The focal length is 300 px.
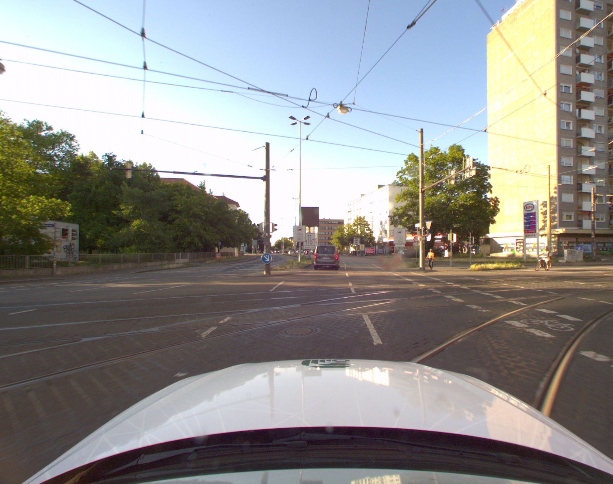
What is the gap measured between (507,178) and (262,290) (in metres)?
55.2

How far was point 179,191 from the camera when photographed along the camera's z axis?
51.3m

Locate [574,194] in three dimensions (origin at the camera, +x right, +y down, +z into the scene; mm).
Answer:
(40552, -7130, 42595)

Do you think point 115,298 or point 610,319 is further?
point 115,298

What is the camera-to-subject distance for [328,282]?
14212 millimetres

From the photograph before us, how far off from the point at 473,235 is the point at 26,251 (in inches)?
1647

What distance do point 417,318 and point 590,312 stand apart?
14.3 feet

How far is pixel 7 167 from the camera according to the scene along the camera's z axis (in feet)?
60.4

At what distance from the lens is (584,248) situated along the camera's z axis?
1354 inches

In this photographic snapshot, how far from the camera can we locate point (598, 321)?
234 inches

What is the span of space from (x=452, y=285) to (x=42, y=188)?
986 inches

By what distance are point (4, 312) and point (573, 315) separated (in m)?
14.3

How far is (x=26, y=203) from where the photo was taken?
70.7 ft

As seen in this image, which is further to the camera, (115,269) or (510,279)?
(115,269)

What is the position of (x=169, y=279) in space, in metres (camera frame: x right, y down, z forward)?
(-7.95, 2.18, 17.66)

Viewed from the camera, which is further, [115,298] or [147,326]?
[115,298]

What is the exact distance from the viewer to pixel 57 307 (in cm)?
873

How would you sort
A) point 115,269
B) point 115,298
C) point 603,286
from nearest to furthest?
1. point 115,298
2. point 603,286
3. point 115,269

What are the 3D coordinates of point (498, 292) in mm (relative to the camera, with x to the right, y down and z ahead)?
(6933, 1815, 10245)

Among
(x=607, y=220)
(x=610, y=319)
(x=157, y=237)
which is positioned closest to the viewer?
(x=610, y=319)

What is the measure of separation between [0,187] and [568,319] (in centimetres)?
2710

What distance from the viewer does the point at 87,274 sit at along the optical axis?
75.9 feet

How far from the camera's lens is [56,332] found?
5992 millimetres
